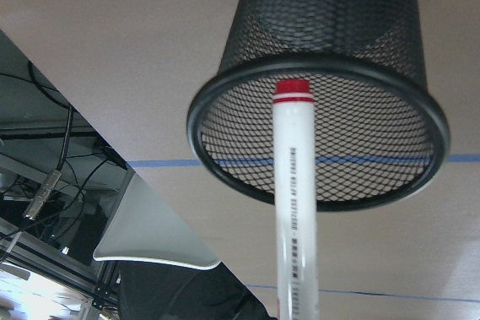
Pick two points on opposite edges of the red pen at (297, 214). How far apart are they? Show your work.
True size ≈ 1.3 cm
Edges: (275, 215), (315, 214)
Size in pixels = √((315 − 275)² + (215 − 214)²) = 40 px
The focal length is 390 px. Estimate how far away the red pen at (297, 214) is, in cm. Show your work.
Distance from the camera = focal length × true size ÷ size in pixels = 390 × 1.3 ÷ 40 = 12.7 cm
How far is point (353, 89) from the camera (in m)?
0.203
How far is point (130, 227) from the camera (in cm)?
101.5
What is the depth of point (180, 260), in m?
0.912
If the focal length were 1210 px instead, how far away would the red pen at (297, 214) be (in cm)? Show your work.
Distance from the camera = focal length × true size ÷ size in pixels = 1210 × 1.3 ÷ 40 = 39.3 cm
